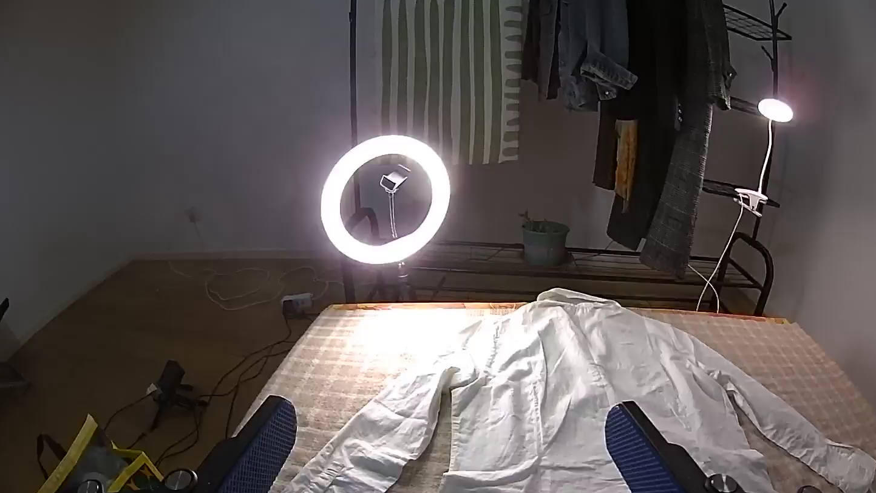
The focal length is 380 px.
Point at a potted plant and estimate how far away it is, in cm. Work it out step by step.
Position in the image: (545, 236)
Edge pixels: (522, 237), (565, 242)
Size in pixels = sqrt((565 - 522)^2 + (242 - 237)^2) = 43 px
True size: about 14.5 cm
Depth = focal length * true size / size in pixels = 380 * 14.5 / 43 = 128.1 cm
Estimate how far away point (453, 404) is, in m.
0.524
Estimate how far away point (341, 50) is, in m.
1.428
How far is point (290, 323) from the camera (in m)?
1.502
